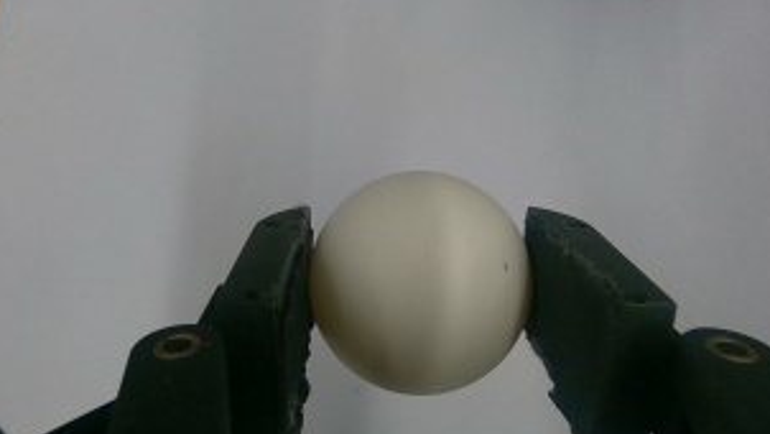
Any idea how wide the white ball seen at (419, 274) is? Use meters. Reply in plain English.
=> The breadth of the white ball seen at (419, 274) is about 0.033 m.
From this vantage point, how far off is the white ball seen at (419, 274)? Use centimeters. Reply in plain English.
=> The depth of the white ball seen at (419, 274) is 7.9 cm.
